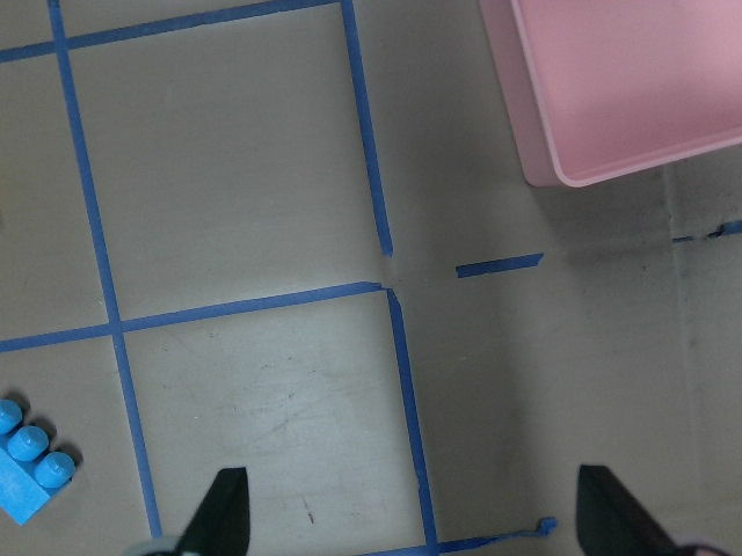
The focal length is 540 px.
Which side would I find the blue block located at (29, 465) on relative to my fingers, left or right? Going by the photo, left.
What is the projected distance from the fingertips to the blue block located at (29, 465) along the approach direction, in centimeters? The blue block located at (29, 465): 28.0 cm.
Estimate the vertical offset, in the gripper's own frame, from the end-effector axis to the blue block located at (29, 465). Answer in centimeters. The gripper should go 13.3 cm down.
